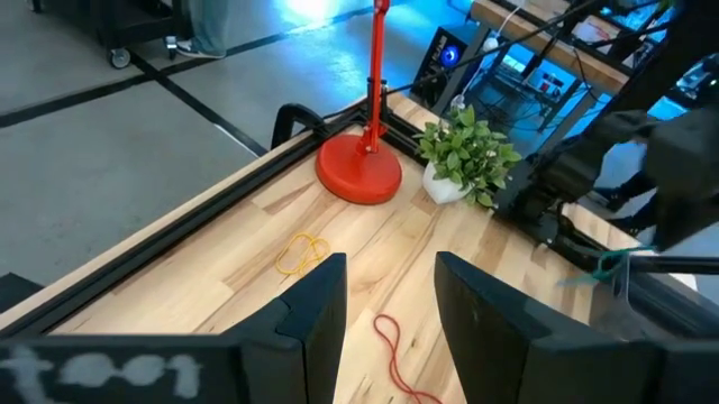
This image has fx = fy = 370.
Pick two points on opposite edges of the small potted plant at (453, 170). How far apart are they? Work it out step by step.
Real span ≈ 14.7 cm
Edges: (431, 196), (489, 130)
Span in pixels = √((489 − 431)² + (196 − 130)²) = 88 px
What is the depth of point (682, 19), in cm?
41.2
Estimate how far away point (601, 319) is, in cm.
53.7
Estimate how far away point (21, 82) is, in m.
1.673
